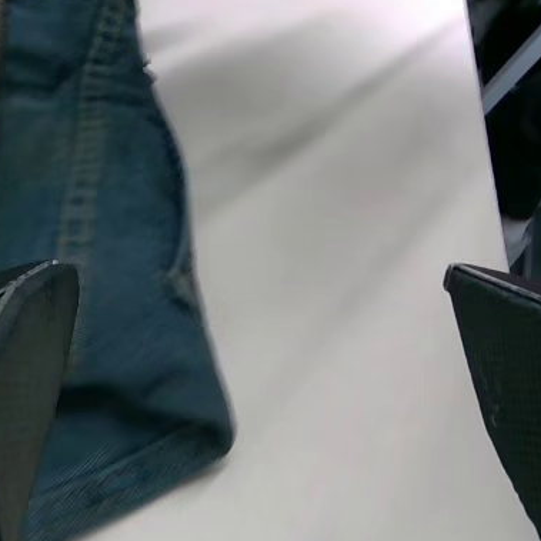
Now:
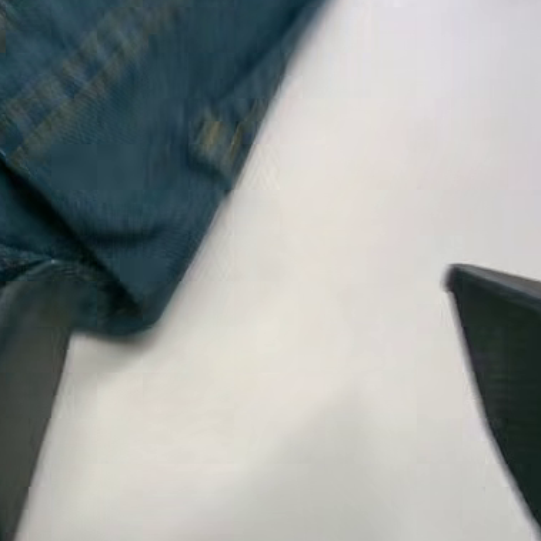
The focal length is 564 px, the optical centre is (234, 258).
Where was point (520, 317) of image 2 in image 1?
on the gripper
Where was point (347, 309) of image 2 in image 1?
out of view
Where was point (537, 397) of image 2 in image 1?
on the gripper
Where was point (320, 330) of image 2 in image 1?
out of view
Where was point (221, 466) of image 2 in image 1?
out of view
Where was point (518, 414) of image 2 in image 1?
on the gripper
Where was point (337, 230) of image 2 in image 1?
out of view
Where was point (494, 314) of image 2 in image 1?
on the gripper
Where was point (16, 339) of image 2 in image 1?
on the gripper
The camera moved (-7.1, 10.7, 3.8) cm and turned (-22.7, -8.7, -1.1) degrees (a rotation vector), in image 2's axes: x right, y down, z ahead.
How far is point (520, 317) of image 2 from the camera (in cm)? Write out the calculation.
In image 1: it moves with the camera, so can't triangulate
Depth by eye ≈ 7.8 cm
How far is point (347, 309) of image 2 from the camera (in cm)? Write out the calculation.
In image 1: out of view, so can't triangulate
Depth by eye ≈ 15.3 cm
